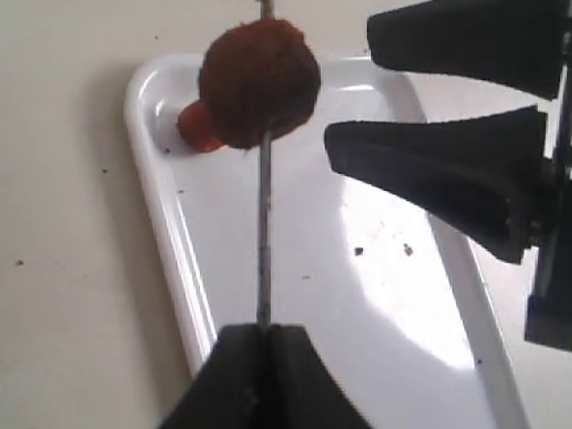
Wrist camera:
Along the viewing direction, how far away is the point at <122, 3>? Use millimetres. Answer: about 300mm
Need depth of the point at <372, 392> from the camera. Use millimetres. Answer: about 327mm
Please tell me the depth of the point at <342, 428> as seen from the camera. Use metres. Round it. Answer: about 0.08m
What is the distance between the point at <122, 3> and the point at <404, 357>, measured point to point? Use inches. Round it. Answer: about 9in
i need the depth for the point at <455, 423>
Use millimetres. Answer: about 355mm
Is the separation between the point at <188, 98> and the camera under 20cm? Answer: nope
